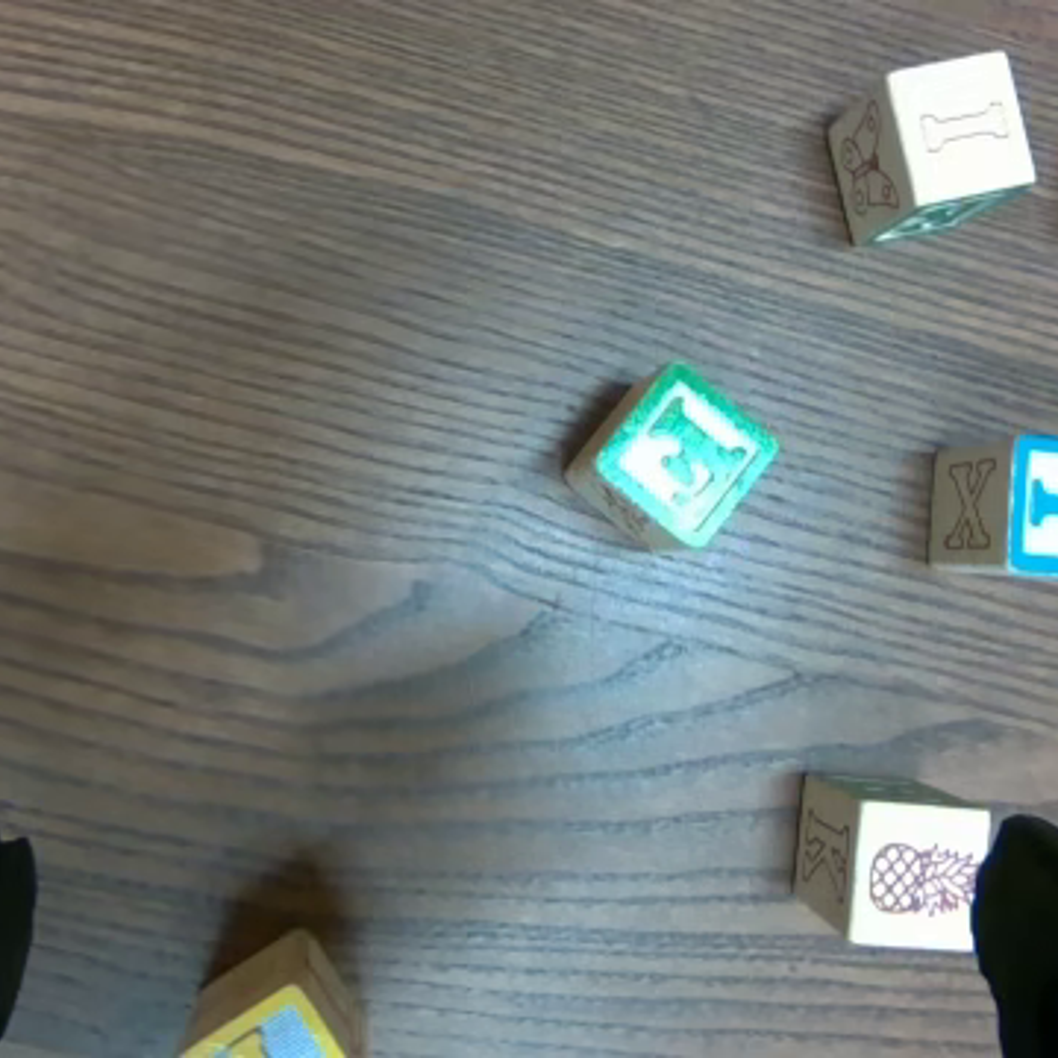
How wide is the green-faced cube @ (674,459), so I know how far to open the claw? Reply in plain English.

Close to 3.2 centimetres.

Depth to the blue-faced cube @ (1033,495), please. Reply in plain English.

20.9 centimetres.

